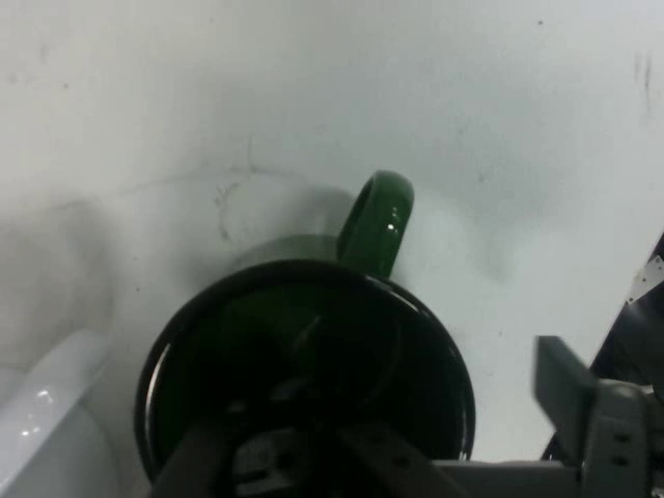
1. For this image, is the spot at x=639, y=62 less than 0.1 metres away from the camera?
no
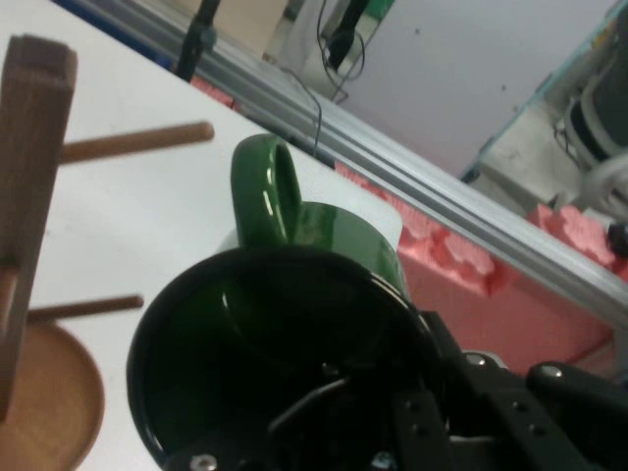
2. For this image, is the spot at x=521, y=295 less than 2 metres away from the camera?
yes
